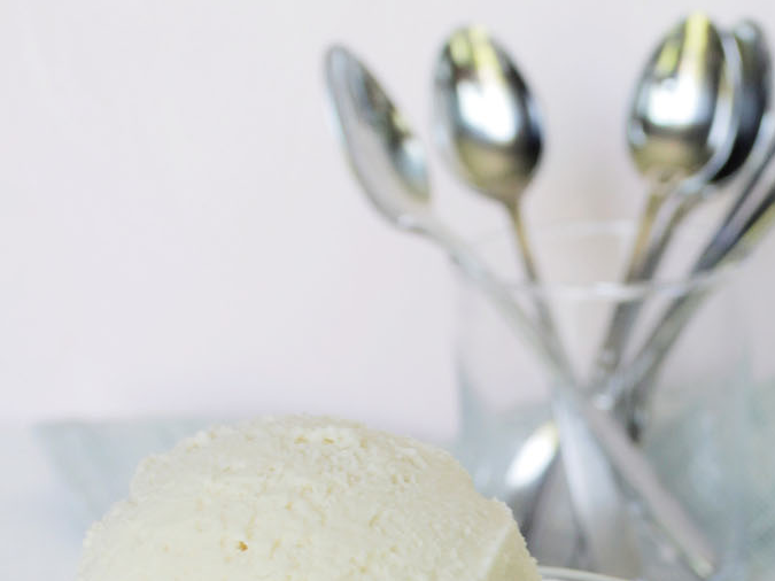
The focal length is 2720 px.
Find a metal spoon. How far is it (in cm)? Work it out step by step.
Location: (411, 210)
Endpoints: (325, 57), (708, 574)
Span in pixels = √((708 - 325)² + (574 - 57)²) = 643 px
Physical span ≈ 13.2 cm
Distance = focal length × physical span / span in pixels = 2720 × 13.2 / 643 = 55.8 cm
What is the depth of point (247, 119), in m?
0.598
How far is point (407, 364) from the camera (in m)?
0.641
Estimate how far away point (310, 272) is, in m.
0.621
